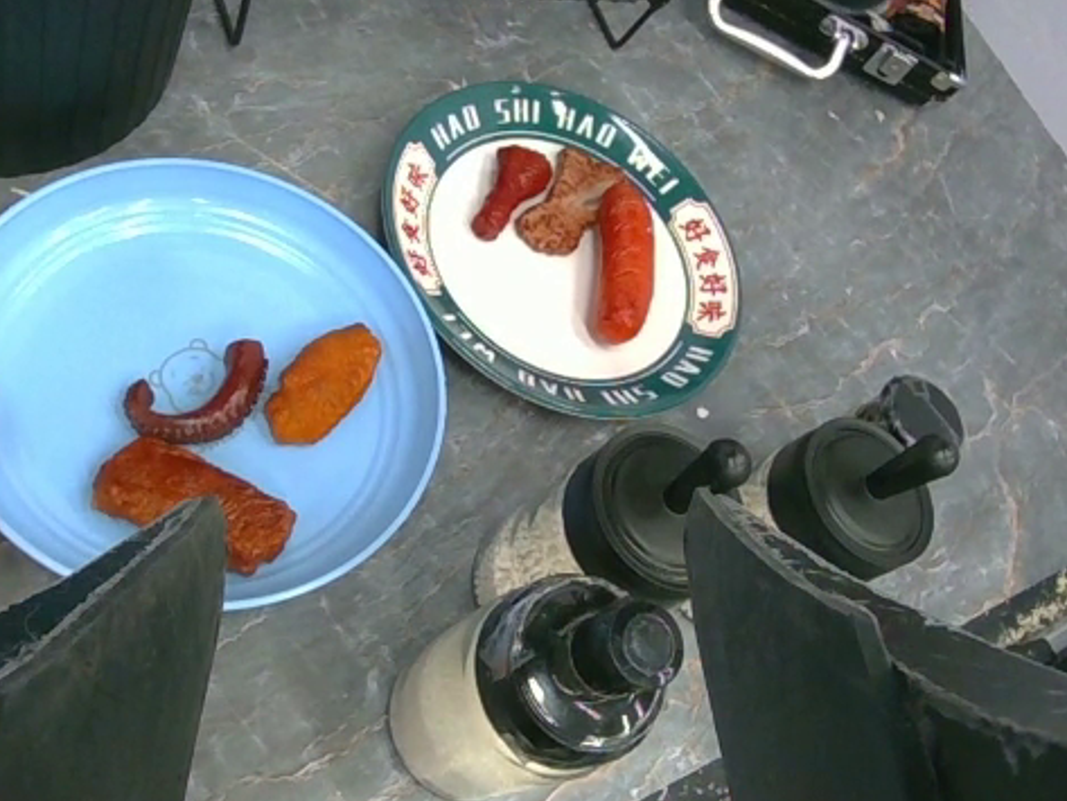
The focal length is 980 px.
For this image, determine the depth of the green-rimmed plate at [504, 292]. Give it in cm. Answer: I'd say 48.5 cm.
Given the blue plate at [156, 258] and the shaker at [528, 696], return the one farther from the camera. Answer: The blue plate, it's more distant.
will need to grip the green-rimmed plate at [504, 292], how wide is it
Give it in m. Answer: About 0.199 m across.
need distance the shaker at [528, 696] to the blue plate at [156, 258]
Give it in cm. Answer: Around 24.9 cm.
